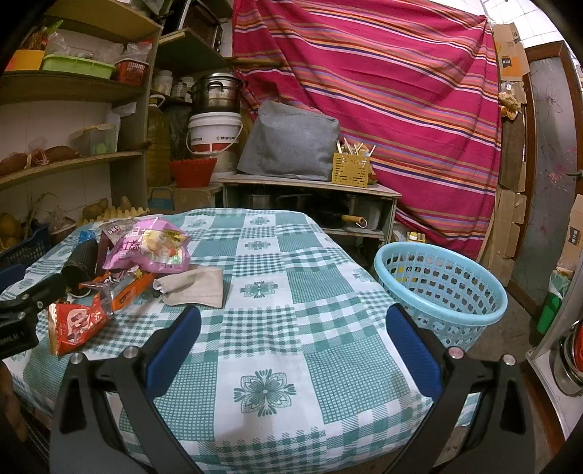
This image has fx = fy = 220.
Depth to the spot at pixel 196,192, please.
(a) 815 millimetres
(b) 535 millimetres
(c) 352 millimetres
a
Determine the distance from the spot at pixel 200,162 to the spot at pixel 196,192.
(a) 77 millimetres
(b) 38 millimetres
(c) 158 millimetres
c
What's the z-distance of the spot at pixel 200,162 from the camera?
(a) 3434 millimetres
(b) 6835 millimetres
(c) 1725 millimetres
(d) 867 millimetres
d
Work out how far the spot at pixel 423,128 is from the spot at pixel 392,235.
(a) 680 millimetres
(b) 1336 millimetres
a
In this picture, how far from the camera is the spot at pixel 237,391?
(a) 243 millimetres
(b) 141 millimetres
b
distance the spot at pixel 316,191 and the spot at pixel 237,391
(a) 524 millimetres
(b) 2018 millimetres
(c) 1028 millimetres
c
